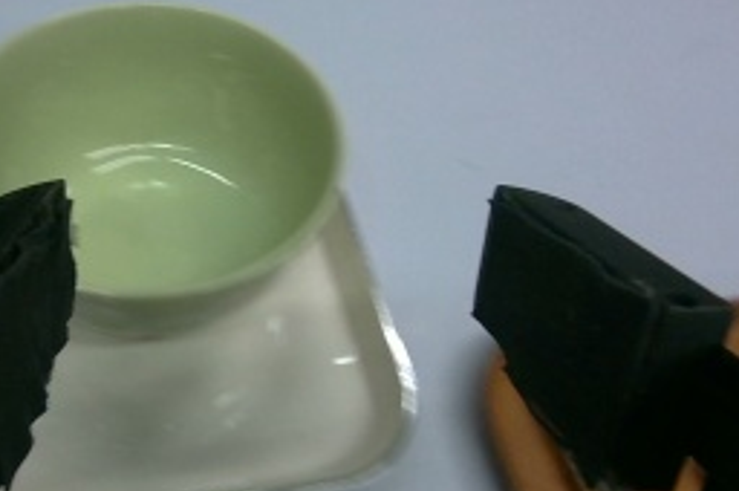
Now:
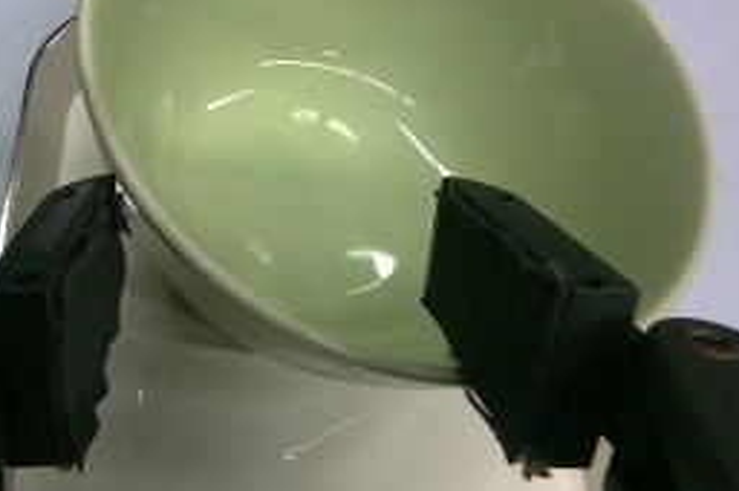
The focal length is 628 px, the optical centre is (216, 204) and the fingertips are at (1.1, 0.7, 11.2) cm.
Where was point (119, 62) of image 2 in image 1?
out of view
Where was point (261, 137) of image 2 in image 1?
[106, 205]
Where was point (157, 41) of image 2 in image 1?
[7, 158]
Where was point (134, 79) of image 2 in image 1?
out of view
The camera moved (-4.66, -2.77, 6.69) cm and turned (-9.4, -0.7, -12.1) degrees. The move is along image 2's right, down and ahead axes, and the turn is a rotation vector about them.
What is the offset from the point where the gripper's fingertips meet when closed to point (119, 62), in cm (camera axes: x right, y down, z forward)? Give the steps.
Match in image 1: out of view, so can't triangulate
Estimated depth ~ 12.1 cm
Right of the camera = (x - centre x) * depth / focal length = (119 - 216) * 12.1 / 628 = -1.9 cm
Down from the camera = (y - centre y) * depth / focal length = (62 - 204) * 12.1 / 628 = -2.7 cm
From the fingertips = (right, down, depth) - fingertips = (-1.9, -2.7, 12.1) - (1.1, 0.7, 11.2) = (-3.0, -3.4, 0.9) cm
Would the fingertips close on that exact spot? no
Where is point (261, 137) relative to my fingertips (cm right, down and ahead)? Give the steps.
Match in image 1: (106, 205)
Lens distortion: small
Corrected for the turn = (106, 205) rotated by (9.4, 0.7, 12.1) degrees = (125, 79)
Disparity in x = 125 - 261 = -136 px
Pixels from centre = 125 - 216 = -91 px
Depth = (focal length * move right - pixels from centre * move ahead) / disparity = (628 * (-4.66) - (-91) * 6.69) / (-136) = (-2926.48 - (-608.79)) / (-136) = -2317.69 / (-136) = 17.0 cm
Right of the camera = (x - centre x) * depth / focal length = (261 - 216) * 17.0 / 628 = 1.2 cm
Down from the camera = (y - centre y) * depth / focal length = (137 - 204) * 17.0 / 628 = -1.8 cm
From the fingertips = (right, down, depth) - fingertips = (1.2, -1.8, 17.0) - (1.1, 0.7, 11.2) = (0.1, -2.5, 5.8) cm
Would the fingertips close on that exact spot? no
